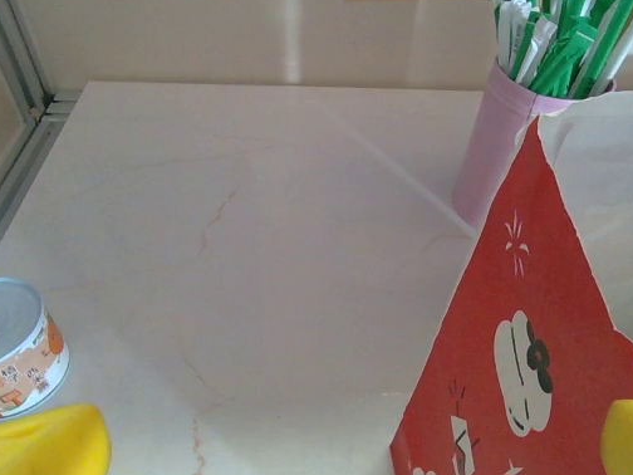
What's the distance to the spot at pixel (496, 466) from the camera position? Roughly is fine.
7 in.
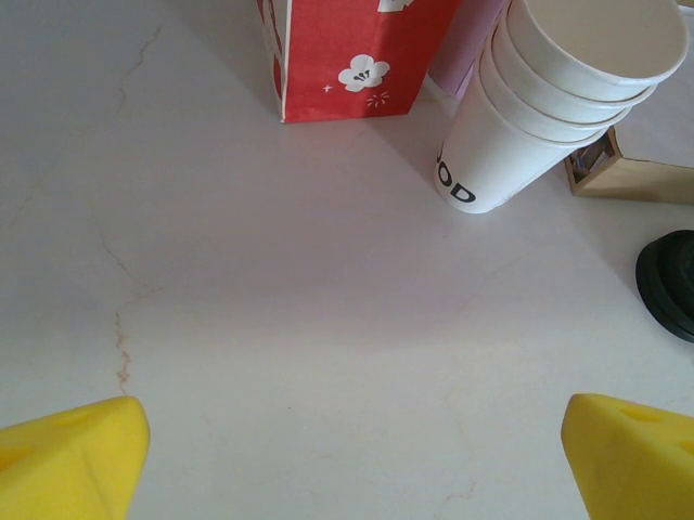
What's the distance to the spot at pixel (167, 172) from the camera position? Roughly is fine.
12 in.
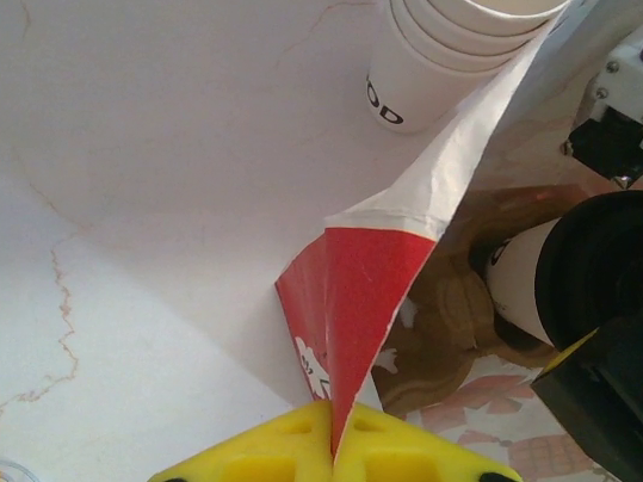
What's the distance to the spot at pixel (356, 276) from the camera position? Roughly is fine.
3 in.
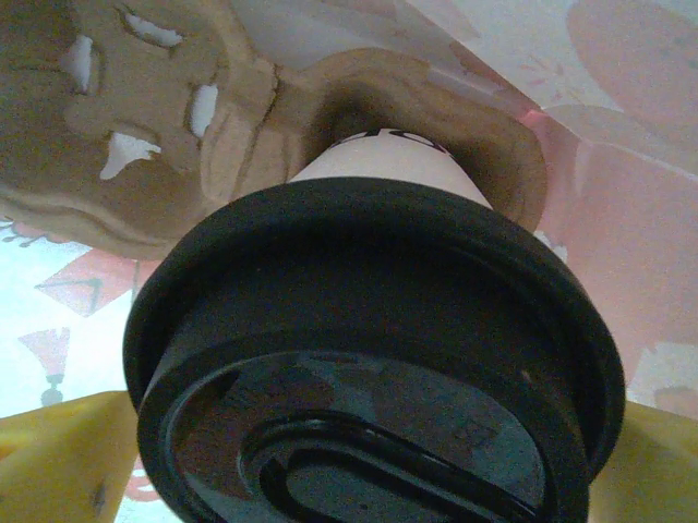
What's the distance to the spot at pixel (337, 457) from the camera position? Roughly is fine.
3 in.
